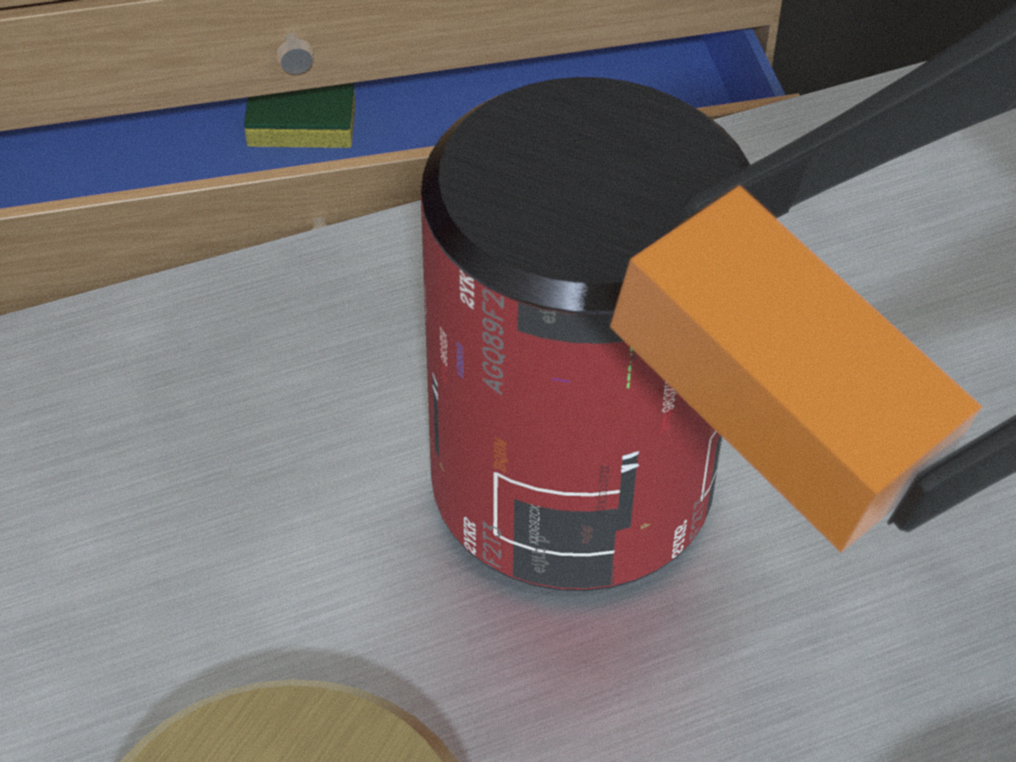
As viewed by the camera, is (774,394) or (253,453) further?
(253,453)

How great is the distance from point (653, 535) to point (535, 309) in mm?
89

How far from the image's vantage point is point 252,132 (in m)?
1.532

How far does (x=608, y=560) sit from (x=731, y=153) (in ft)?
0.348

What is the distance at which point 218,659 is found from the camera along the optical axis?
1.458ft

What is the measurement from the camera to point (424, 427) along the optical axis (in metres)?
0.493

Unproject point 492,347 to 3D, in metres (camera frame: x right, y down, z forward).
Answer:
(-0.003, -0.007, 0.395)

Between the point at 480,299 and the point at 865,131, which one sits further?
the point at 480,299

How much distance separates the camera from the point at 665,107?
41.2cm

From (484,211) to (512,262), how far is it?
0.053ft

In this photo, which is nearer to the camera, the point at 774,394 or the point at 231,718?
the point at 774,394

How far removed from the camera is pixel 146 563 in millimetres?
463

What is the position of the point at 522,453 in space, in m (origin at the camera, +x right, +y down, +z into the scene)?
(0.003, 0.017, 0.416)

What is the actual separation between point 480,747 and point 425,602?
0.043 m

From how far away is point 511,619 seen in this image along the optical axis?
453mm

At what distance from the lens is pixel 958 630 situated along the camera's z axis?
0.452 meters

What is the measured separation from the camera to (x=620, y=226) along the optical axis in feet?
1.270
